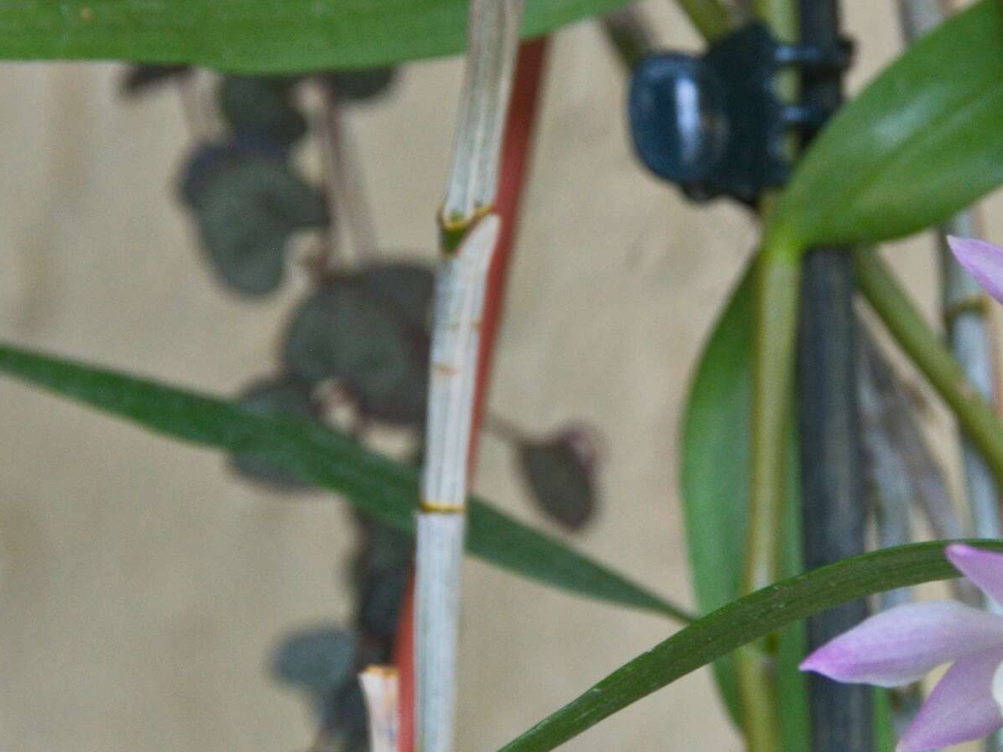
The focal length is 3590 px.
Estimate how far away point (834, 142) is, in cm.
42.1
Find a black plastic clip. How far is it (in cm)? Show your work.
Position in the image: (728, 109)
Opposite edges: (634, 146), (848, 66)
Apparent size = sqrt((848 - 634)^2 + (146 - 66)^2) = 228 px
Physical size: about 2.7 cm
Distance = focal length * physical size / apparent size = 3590 * 2.7 / 228 = 42.5 cm
